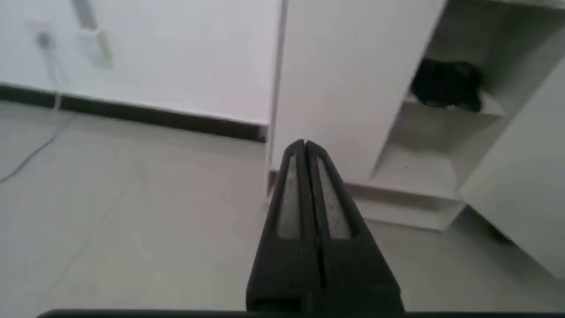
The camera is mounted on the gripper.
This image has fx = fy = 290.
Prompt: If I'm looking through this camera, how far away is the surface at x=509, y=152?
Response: 47.6 cm

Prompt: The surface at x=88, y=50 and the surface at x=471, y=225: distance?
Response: 100.7 cm

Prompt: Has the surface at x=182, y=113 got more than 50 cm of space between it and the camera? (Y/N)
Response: Y

